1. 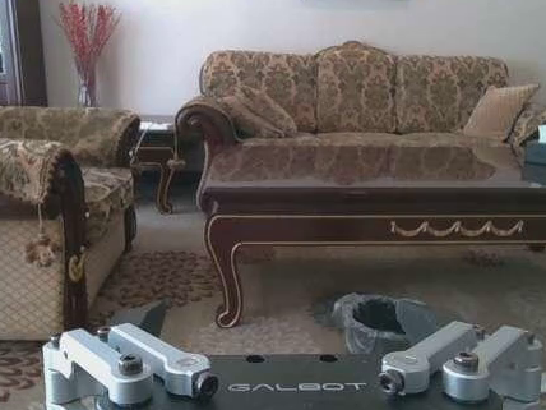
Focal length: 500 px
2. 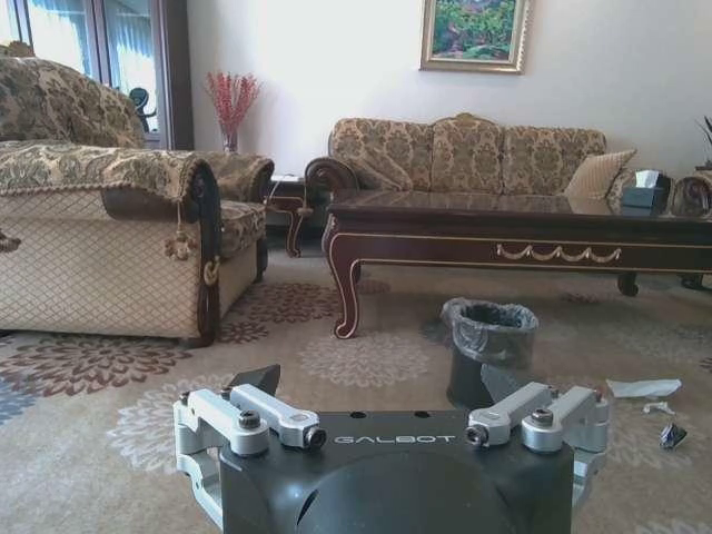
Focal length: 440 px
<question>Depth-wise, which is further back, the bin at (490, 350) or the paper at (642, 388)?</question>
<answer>the paper</answer>
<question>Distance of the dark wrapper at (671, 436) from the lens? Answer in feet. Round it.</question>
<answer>roughly 3 feet</answer>
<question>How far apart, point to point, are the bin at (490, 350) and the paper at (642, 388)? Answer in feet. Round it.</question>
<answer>roughly 2 feet</answer>
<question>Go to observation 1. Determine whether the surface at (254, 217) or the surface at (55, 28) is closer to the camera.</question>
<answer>the surface at (254, 217)</answer>
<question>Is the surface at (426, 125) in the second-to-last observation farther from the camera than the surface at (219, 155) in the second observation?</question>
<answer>yep</answer>
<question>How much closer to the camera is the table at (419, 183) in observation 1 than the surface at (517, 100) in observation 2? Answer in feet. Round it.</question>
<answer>6 feet</answer>
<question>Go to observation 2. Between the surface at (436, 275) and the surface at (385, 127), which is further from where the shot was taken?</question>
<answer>the surface at (385, 127)</answer>
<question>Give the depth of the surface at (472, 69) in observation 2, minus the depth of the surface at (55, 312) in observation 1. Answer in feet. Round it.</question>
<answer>6 feet</answer>
